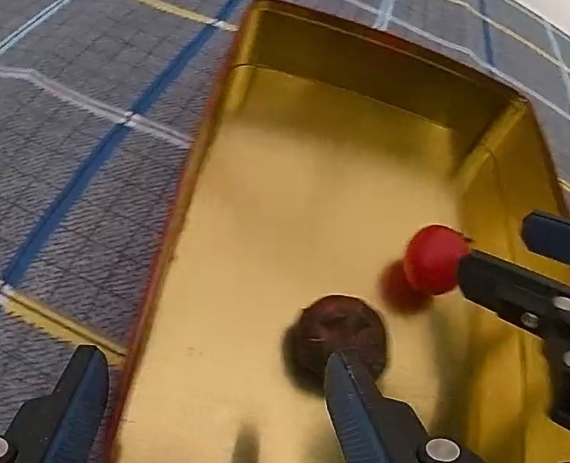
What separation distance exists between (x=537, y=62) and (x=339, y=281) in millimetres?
369

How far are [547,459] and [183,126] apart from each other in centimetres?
23.6

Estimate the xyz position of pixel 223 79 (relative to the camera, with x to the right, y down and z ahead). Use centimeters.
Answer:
(-2.4, -6.3, 18.8)

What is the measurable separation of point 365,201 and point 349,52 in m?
0.087

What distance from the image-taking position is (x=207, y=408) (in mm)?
161

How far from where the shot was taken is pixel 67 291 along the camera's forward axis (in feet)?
0.554

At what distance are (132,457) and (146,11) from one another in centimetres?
26.6

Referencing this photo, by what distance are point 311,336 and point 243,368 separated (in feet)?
0.094

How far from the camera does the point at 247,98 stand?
0.252 meters

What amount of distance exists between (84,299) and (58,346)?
0.021m

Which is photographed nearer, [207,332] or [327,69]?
[207,332]

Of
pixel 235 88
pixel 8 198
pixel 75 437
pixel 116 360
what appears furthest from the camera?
pixel 235 88

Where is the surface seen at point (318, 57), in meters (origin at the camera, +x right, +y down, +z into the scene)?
(0.021, -0.099, 0.258)

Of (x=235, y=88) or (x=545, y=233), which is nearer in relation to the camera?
(x=545, y=233)

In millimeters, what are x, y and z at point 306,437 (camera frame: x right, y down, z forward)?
(10, 77, 166)

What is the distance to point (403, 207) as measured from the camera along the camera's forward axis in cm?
24.2

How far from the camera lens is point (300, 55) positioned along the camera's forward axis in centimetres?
25.7

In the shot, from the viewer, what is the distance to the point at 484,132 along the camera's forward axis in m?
0.282

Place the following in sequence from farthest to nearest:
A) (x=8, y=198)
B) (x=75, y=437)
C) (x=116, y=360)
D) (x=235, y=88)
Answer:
(x=235, y=88), (x=8, y=198), (x=116, y=360), (x=75, y=437)

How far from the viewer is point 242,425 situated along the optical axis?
0.530ft

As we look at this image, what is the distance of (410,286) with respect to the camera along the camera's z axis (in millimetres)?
215

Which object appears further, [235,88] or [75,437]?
[235,88]

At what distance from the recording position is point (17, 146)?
0.648 ft
